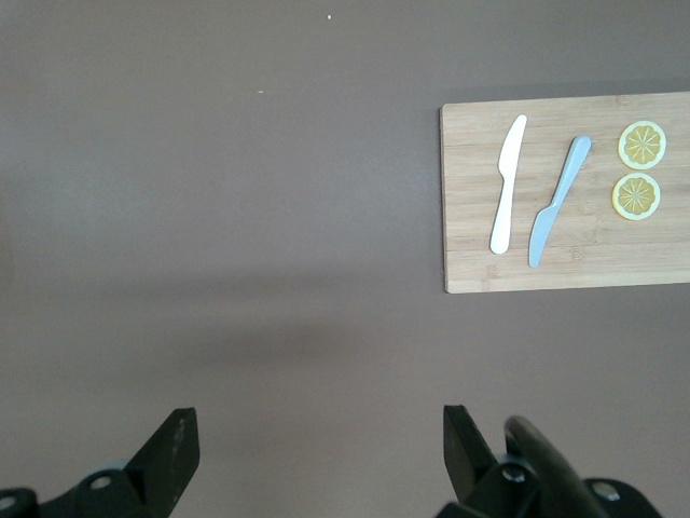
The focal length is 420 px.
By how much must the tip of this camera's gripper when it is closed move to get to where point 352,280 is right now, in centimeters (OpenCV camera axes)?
(1.6, -3.4, 38.7)

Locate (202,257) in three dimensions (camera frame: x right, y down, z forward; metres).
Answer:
(-0.192, -0.004, 0.551)

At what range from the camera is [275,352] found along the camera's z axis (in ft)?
1.84

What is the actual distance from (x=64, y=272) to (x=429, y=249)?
1.606ft

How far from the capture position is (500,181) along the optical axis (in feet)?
1.71

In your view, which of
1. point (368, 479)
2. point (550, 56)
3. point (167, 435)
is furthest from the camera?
point (368, 479)

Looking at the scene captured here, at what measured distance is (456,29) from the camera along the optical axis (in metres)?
0.52

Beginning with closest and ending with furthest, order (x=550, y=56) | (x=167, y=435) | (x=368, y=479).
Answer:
1. (x=167, y=435)
2. (x=550, y=56)
3. (x=368, y=479)

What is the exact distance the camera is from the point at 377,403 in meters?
0.57

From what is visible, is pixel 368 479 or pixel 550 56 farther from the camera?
pixel 368 479

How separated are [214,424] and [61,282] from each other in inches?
11.09

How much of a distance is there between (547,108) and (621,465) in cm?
49.1

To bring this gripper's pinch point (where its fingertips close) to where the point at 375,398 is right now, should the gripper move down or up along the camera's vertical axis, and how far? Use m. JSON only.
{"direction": "down", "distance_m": 0.127}

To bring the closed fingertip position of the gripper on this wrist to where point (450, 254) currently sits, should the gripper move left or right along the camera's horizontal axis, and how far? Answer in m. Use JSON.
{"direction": "right", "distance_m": 0.141}

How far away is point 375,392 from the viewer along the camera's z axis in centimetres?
56.4

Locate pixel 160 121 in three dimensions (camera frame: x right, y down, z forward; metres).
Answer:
(-0.242, -0.180, 0.536)

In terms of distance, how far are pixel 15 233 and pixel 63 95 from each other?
194 mm

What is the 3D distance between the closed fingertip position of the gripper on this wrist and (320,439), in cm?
44.9

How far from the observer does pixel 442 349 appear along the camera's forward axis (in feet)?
1.83

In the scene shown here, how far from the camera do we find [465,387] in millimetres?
562

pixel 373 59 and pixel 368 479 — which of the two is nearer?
pixel 373 59

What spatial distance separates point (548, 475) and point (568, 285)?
48.8 centimetres

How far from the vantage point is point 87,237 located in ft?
1.81

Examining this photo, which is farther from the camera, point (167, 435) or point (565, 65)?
point (565, 65)

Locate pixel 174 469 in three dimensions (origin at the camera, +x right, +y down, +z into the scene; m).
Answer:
(-0.054, 0.065, 0.129)

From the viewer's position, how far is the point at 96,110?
1.757ft

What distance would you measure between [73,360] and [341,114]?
1.611ft
